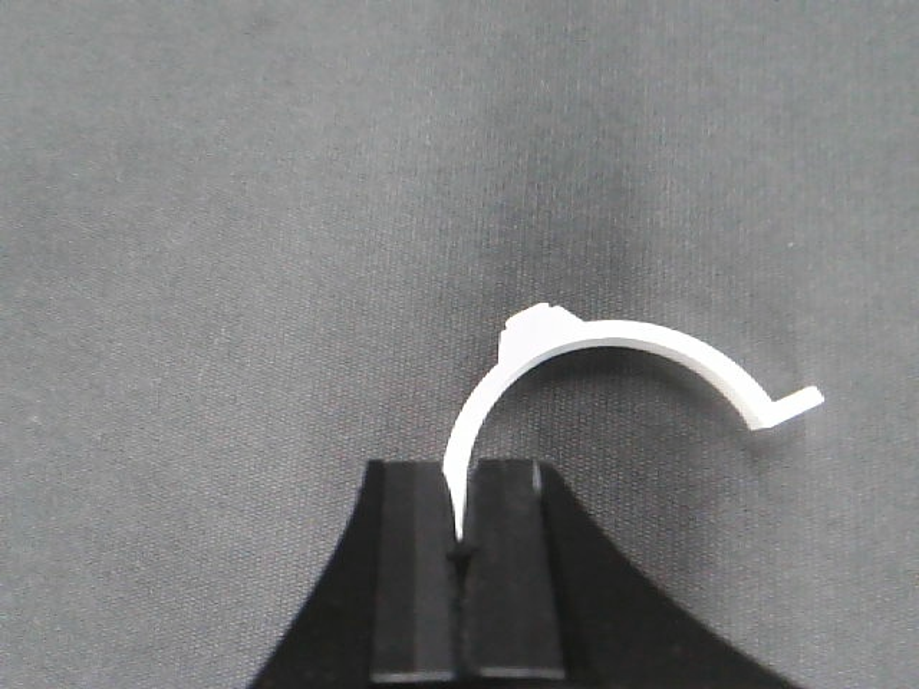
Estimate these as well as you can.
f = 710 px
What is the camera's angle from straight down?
Approximately 13°.
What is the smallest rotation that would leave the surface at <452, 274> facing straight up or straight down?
Approximately 0°.
